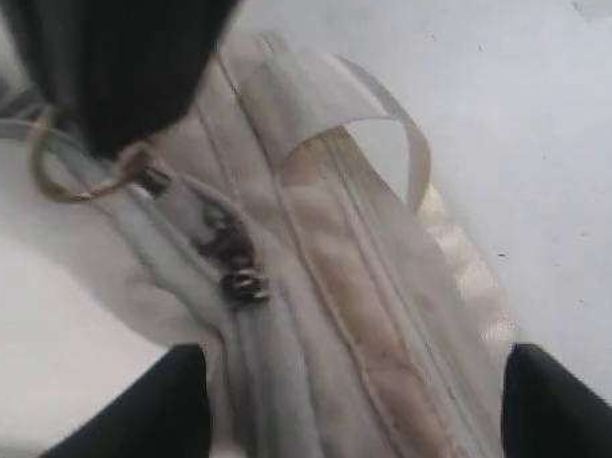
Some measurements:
Operator: From this vantage point, how far off is the point at 367,23? [centimeters] A rough figure will do. Return JSON.
Robot: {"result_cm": 40}
Operator: How far into the scene is the point at 477,188, counting from the camera? [centimeters] A rough figure will do. Return JSON.
Robot: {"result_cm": 31}
Operator: How far would I have to move to get from the point at 367,23 to the point at 540,322 in a straight line? [centimeters] A rough figure will do. Return JSON.
Robot: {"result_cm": 22}
Operator: I'd like the distance from the camera to the point at 604,371. [centimeters] A rough figure will do. Return JSON.
Robot: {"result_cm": 25}
Operator: Depth-wise, how much farther is the point at 446,174 than the point at 551,314? [centimeters] A rough figure will do. Return JSON.
Robot: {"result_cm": 5}
